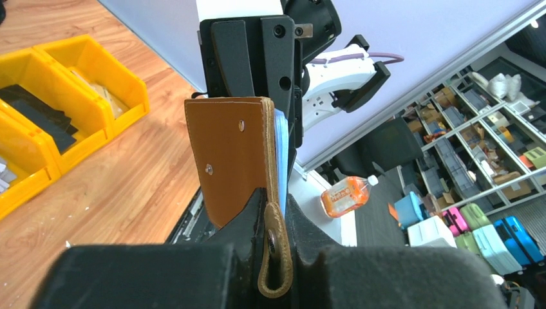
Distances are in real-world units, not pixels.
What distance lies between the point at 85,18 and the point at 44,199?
1.600ft

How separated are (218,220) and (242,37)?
12.0cm

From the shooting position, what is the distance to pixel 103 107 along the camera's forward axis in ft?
1.559

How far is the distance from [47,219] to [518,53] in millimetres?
7073

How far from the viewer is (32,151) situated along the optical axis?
0.384 metres

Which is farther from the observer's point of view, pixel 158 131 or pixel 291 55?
pixel 158 131

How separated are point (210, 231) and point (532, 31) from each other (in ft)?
21.613

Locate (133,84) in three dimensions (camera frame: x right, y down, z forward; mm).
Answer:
(-300, -151, 574)

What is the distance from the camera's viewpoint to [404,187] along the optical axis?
487.3cm

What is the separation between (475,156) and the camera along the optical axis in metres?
4.276

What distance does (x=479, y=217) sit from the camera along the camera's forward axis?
3715mm

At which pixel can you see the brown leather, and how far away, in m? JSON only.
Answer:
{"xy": [232, 161], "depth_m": 0.167}

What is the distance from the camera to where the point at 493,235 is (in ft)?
10.867

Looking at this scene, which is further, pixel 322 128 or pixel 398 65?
pixel 322 128

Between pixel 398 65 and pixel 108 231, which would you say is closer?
pixel 108 231

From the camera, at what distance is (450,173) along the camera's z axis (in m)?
4.408

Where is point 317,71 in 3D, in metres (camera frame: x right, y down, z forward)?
(0.055, -0.120, 0.386)

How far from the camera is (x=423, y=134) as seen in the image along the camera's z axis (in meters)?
5.548
